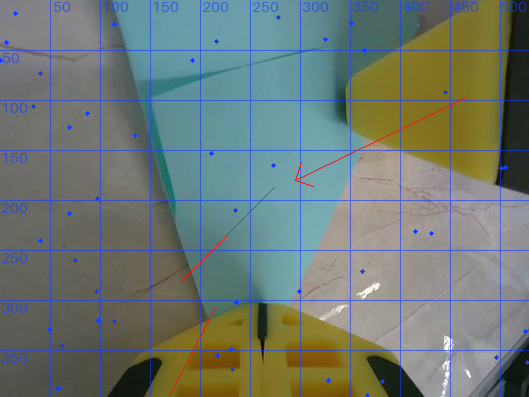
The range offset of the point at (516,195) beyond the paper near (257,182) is 9.4 cm.
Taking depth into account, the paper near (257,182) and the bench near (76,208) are 4.1 cm apart.
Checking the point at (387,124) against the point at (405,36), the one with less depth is the point at (387,124).
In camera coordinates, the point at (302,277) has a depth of 10.1 cm.
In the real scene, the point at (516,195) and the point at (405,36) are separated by 13.1 cm, point to point.
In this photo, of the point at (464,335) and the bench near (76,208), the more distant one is the point at (464,335).
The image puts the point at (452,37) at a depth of 6.1 cm.
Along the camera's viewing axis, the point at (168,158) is 7.0 cm out.
